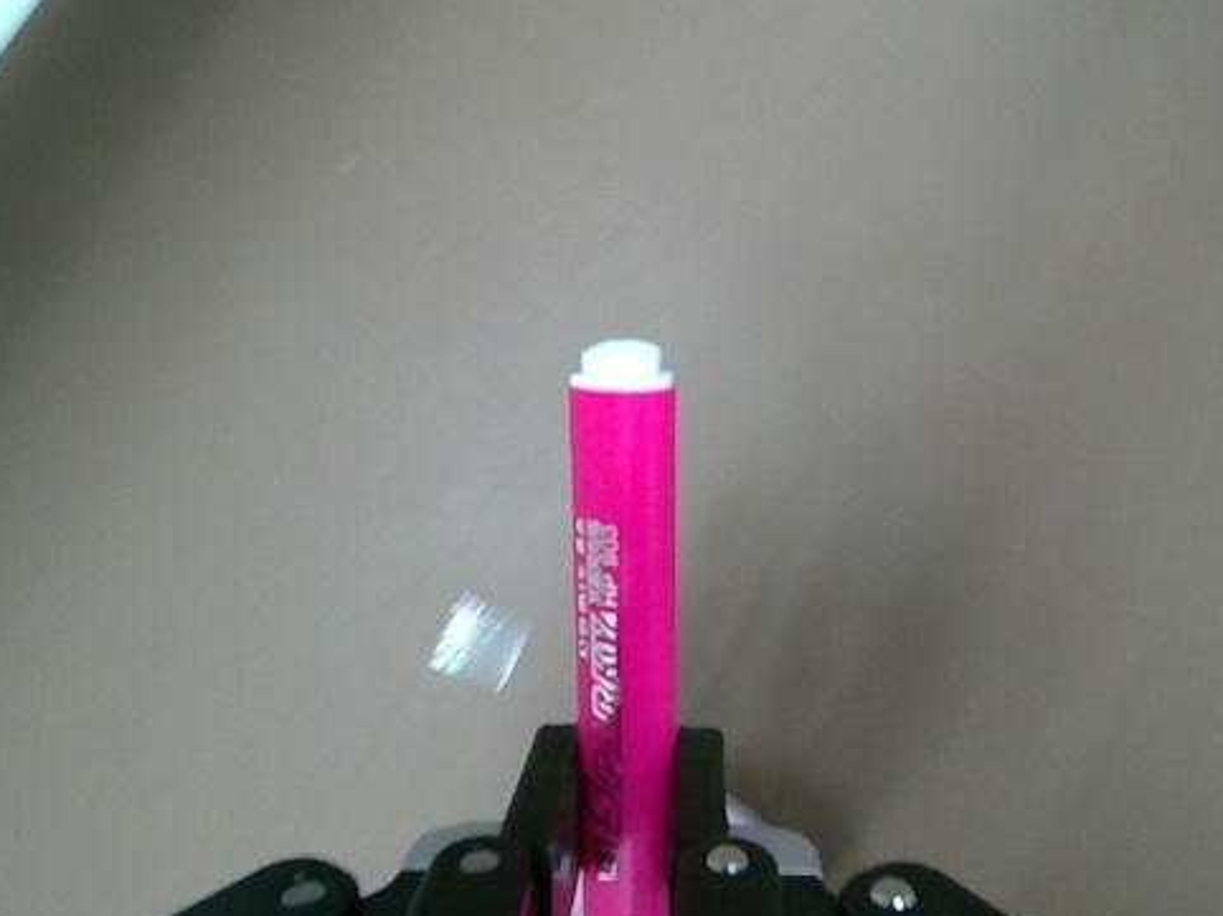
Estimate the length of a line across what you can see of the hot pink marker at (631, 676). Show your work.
Real size: about 1.5 cm
Opposite edges: (577, 676), (676, 676)
Size in pixels = 676 - 577 = 99 px
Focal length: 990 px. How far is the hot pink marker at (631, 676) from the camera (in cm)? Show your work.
Depth = focal length * real size / size in pixels = 990 * 1.5 / 99 = 15.0 cm
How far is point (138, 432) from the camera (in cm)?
37.1
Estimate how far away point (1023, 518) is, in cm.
38.5
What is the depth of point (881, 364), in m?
0.389
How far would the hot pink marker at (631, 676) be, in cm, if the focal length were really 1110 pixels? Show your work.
Depth = focal length * real size / size in pixels = 1110 * 1.5 / 99 = 16.8 cm
